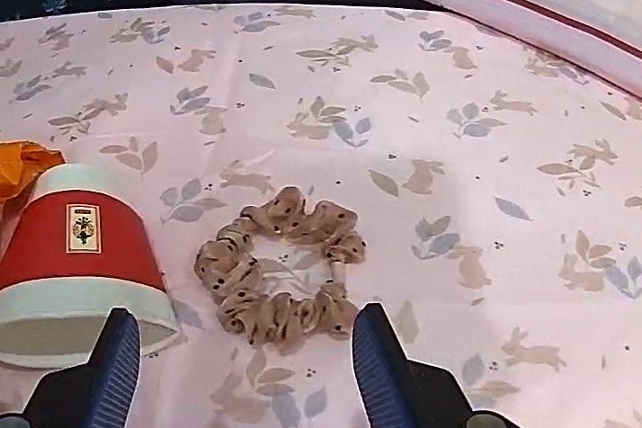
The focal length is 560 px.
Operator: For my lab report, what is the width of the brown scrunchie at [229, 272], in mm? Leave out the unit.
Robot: 70
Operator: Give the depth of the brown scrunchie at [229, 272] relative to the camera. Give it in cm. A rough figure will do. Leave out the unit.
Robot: 23
